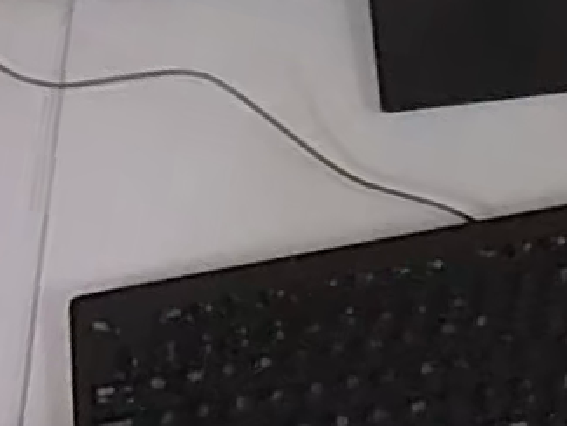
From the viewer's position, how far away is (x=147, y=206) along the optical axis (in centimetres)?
60.8

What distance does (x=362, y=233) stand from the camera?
1.854 feet

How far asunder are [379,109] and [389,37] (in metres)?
0.051

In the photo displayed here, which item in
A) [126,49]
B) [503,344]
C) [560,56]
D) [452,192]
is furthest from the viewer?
[126,49]

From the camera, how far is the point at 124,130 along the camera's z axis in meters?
0.653

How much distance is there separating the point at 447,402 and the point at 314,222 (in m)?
0.129

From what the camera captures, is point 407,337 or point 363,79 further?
point 363,79

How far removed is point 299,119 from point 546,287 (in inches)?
7.40

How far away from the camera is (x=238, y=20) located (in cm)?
70.3

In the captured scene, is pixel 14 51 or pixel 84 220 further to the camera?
pixel 14 51

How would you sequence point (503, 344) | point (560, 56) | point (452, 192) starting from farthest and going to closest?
point (560, 56), point (452, 192), point (503, 344)

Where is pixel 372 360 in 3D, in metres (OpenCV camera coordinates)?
(0.043, 0.070, 0.510)

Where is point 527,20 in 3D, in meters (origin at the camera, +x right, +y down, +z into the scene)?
(0.145, -0.114, 0.634)

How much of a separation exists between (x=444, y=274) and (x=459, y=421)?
2.99 inches

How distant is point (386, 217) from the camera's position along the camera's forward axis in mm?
569

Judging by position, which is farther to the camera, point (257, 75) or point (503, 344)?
point (257, 75)

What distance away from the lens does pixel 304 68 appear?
661 millimetres

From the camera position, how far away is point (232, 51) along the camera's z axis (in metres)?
0.683

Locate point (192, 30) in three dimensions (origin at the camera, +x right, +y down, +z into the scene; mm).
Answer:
(-57, -116, 704)

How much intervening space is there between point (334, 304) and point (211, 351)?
64mm

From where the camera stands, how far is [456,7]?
2.112ft

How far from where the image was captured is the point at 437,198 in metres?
0.571

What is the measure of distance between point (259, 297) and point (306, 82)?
0.541 ft
